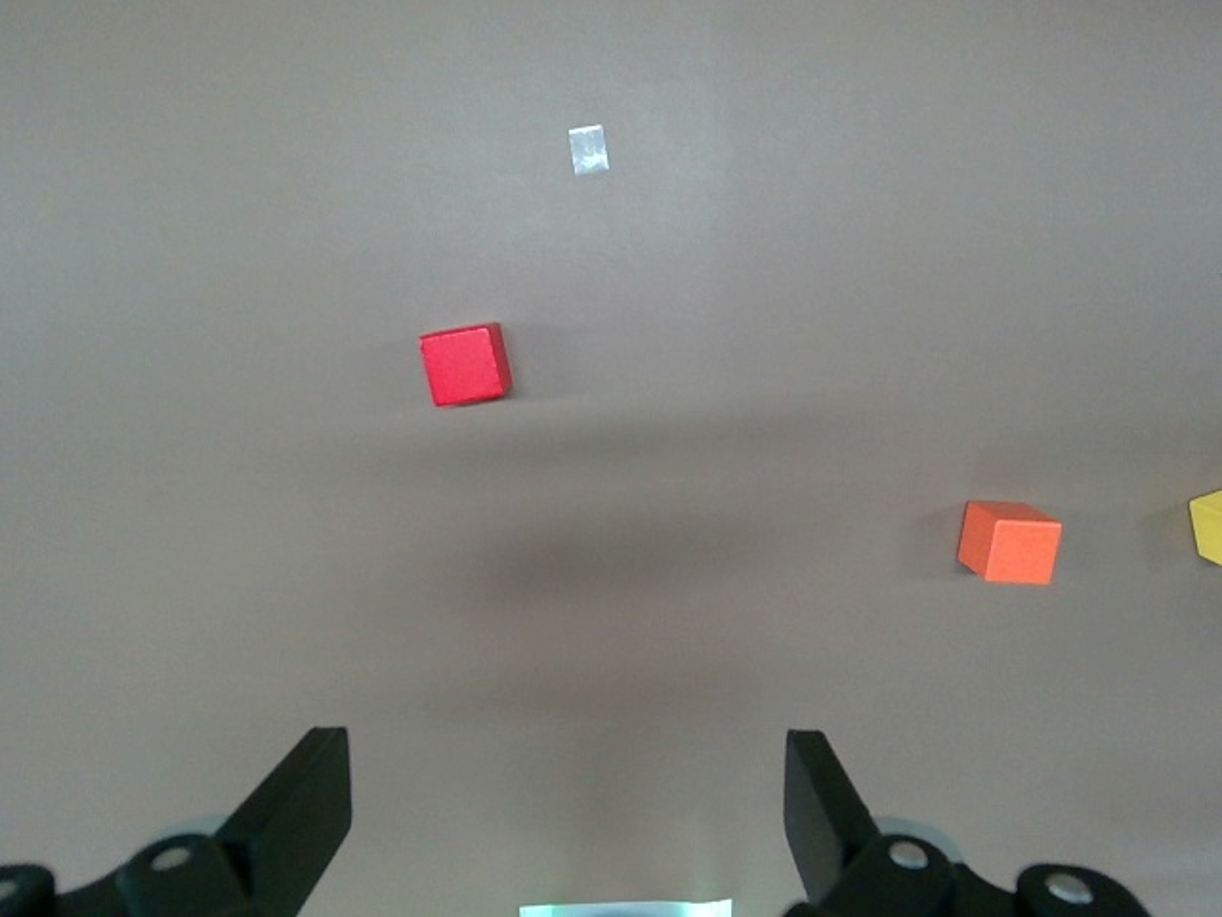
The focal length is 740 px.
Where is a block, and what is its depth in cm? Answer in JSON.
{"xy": [1012, 539], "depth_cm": 54.0}
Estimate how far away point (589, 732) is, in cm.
62.8
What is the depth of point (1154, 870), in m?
0.671
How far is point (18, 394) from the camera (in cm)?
55.1
